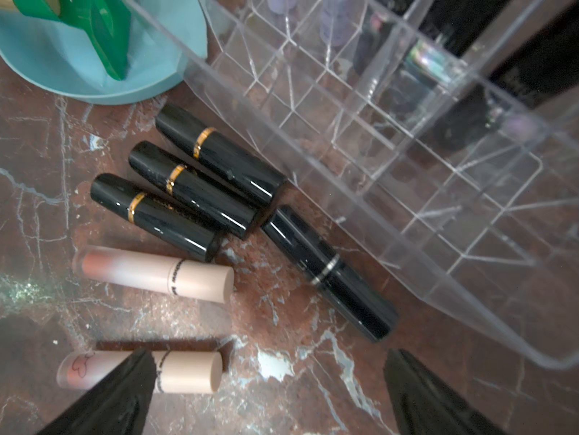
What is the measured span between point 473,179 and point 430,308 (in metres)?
0.066

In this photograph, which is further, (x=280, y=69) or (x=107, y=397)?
(x=280, y=69)

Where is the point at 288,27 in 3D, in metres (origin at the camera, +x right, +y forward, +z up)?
(-0.001, 0.144, 0.103)

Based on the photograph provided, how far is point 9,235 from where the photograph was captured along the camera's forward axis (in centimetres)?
15.2

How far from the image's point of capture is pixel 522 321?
0.131 metres

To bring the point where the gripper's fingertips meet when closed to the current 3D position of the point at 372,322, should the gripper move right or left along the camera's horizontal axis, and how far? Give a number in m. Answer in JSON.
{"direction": "right", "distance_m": 0.046}

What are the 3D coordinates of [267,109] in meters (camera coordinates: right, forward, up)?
(-0.014, 0.144, 0.059)

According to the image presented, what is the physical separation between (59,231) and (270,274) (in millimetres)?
144

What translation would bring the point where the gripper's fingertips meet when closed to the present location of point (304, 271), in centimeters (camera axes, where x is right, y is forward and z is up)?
(1.5, 2.7, 2.6)

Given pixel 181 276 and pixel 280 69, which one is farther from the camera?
pixel 280 69

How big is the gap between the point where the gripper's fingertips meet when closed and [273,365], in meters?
0.048

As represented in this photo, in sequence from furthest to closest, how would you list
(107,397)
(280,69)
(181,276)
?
1. (280,69)
2. (181,276)
3. (107,397)

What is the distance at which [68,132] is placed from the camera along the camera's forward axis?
6.08 inches

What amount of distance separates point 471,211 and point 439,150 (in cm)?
3.3

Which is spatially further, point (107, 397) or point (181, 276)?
point (181, 276)

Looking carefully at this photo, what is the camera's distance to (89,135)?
153 mm

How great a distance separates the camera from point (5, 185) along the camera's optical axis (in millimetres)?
155

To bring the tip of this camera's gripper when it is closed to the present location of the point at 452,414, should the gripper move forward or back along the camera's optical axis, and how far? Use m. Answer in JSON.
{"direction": "back", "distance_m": 0.027}

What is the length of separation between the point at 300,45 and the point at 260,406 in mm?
192

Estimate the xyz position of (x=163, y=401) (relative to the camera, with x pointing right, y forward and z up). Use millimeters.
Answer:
(-75, 138, -102)

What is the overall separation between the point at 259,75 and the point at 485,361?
186 millimetres

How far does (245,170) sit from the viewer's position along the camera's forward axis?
0.126 metres

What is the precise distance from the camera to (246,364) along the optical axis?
0.447 feet

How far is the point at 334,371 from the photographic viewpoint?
13.3cm

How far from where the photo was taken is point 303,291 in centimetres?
13.7

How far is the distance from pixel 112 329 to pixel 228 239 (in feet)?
0.300

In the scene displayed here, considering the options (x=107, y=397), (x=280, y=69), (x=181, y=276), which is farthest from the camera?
(x=280, y=69)
